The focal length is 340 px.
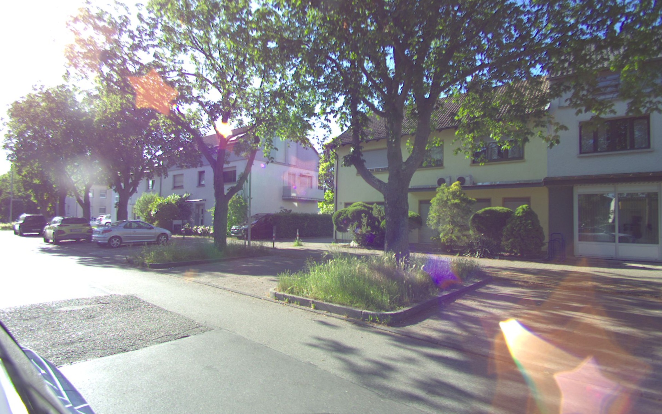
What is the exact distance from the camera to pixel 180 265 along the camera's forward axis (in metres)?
11.3

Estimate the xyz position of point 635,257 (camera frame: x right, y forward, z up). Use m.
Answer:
(11.27, 12.51, -1.84)

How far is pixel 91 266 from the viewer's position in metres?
11.4

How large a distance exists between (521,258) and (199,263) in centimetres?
1181

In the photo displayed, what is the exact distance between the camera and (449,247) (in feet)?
49.4

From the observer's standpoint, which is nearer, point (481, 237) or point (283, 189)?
point (481, 237)

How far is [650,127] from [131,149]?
77.2ft

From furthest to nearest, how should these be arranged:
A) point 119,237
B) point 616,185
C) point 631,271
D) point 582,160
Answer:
point 119,237
point 582,160
point 616,185
point 631,271

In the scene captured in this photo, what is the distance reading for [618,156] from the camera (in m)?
13.2

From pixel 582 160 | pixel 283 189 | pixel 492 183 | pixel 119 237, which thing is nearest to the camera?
pixel 582 160

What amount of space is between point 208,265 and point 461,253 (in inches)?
439

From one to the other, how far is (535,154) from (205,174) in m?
25.2

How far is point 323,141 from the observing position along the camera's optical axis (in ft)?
50.9

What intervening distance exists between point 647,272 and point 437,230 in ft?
22.2

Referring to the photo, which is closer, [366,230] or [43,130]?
[366,230]

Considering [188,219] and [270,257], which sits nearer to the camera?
[270,257]

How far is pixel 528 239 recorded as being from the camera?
12.4 metres

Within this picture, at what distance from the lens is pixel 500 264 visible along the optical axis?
474 inches

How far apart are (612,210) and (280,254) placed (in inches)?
519

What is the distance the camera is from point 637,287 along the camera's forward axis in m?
7.97

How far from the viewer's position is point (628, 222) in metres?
12.7

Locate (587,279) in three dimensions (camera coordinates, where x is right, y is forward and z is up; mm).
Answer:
(6794, 8924, -1872)

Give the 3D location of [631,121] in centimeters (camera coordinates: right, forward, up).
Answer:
(1328, 1496, 357)
